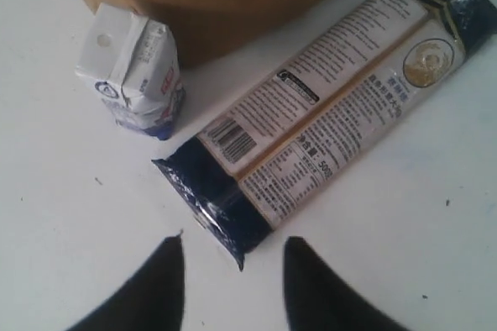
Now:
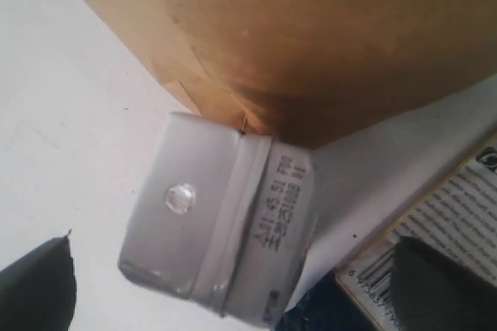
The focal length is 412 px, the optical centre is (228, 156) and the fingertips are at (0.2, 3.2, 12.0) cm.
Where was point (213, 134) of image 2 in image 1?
[121, 12]
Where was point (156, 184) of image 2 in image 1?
[93, 34]
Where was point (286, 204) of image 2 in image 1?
[153, 44]
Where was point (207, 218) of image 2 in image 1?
[116, 49]
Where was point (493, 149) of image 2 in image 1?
[285, 69]
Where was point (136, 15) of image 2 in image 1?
out of view
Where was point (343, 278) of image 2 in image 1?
[200, 135]
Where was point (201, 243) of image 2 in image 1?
[113, 59]
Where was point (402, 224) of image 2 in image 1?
[235, 108]
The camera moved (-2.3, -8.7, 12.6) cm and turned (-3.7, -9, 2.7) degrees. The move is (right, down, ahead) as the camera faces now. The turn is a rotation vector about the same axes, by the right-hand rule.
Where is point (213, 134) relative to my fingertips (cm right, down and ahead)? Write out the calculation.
Match in image 1: (121, 12)
Lens distortion: small
Corrected for the turn = (121, 12) rotated by (3.7, 9, -2.7) degrees = (179, -10)
Parallax in y = -10 − 134 = -144 px
Pixels from centre = -10 − 156 = -166 px
Depth = (focal length × move down − pixels from centre × move ahead) / parallax = (412 × (-8.7) − (-166) × 12.6) / (-144) = (-3584.4 − (-2091.6)) / (-144) = -1492.8 / (-144) = 10.4 cm
Right of the camera = (x − centre x) × depth / focal length = (213 − 228) × 10.4 / 412 = -0.4 cm
Down from the camera = (y − centre y) × depth / focal length = (134 − 156) × 10.4 / 412 = -0.6 cm
From the fingertips = (right, down, depth) − fingertips = (-0.4, -0.6, 10.4) − (0.2, 3.2, 12.0) = (-0.6, -3.8, -1.6) cm
Is that point where the fingertips would close? no
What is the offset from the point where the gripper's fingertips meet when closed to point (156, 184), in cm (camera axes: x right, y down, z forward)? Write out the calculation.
Match in image 1: (93, 34)
Lens distortion: small
Corrected for the turn = (93, 34) rotated by (3.7, 9, -2.7) degrees = (154, 15)
Parallax in y = 15 − 184 = -169 px
Pixels from centre = 15 − 156 = -141 px
Depth = (focal length × move down − pixels from centre × move ahead) / parallax = (412 × (-8.7) − (-141) × 12.6) / (-169) = (-3584.4 − (-1776.6)) / (-169) = -1807.8 / (-169) = 10.7 cm
Right of the camera = (x − centre x) × depth / focal length = (156 − 228) × 10.7 / 412 = -1.9 cm
Down from the camera = (y − centre y) × depth / focal length = (184 − 156) × 10.7 / 412 = 0.7 cm
From the fingertips = (right, down, depth) − fingertips = (-1.9, 0.7, 10.7) − (0.2, 3.2, 12.0) = (-2.1, -2.5, -1.3) cm
Is that point where the fingertips would close? no
